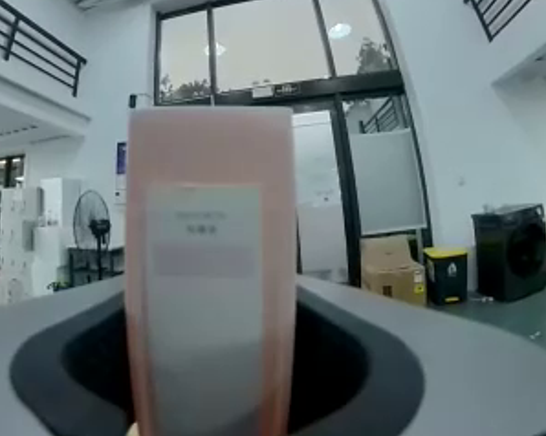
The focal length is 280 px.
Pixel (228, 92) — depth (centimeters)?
About 327.3cm
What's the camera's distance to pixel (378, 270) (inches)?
About 102.7in
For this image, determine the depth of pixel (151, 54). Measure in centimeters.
About 323.1cm
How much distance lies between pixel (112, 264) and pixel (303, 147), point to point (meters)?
About 2.678m
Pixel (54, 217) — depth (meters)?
About 2.912m
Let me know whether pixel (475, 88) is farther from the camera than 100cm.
Yes
